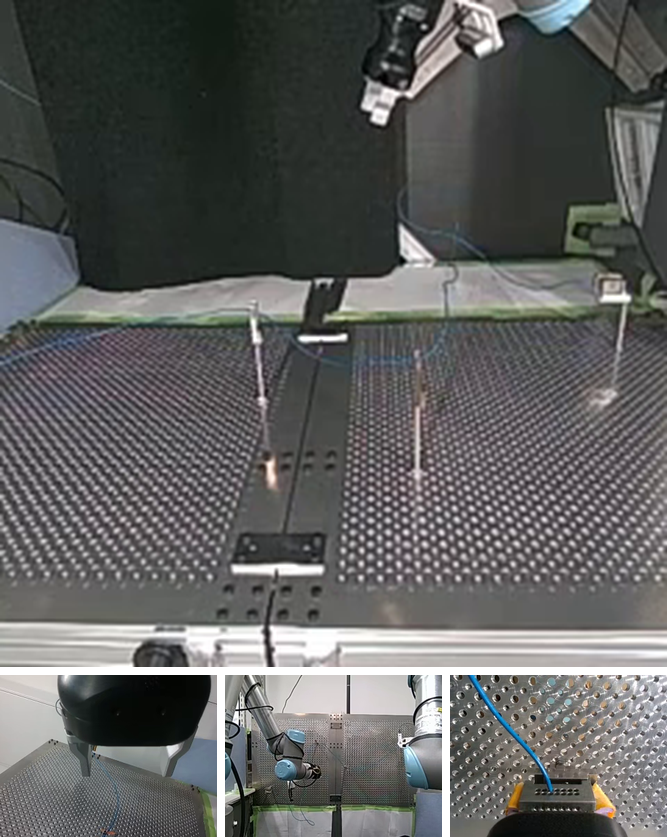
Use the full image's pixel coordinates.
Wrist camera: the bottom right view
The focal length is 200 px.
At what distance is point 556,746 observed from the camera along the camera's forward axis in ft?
0.830

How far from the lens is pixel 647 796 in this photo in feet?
0.932

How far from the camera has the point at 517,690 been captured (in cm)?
22.6

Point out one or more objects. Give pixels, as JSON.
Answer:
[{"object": "dark grey block connector", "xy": [556, 794]}, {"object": "thin blue cable", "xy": [512, 733]}]

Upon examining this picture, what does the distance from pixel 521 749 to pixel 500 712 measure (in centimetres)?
5.1

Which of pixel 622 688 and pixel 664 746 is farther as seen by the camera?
pixel 664 746

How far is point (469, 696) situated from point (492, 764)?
0.282ft

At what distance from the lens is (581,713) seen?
0.236 metres

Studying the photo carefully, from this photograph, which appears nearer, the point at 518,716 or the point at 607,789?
the point at 518,716

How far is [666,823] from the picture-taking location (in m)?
0.302

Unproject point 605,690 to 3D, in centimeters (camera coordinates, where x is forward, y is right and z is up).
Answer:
(22.6, 5.1, 7.2)

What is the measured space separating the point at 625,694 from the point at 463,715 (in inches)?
7.35

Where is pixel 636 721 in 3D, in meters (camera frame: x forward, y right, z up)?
(0.242, 0.090, 0.040)

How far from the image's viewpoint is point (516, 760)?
26.1 centimetres

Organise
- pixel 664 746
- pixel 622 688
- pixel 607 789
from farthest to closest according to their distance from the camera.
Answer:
1. pixel 607 789
2. pixel 664 746
3. pixel 622 688

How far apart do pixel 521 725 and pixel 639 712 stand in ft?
0.447

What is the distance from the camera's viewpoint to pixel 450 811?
29.2 cm

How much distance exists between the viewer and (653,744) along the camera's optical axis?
25.2 cm
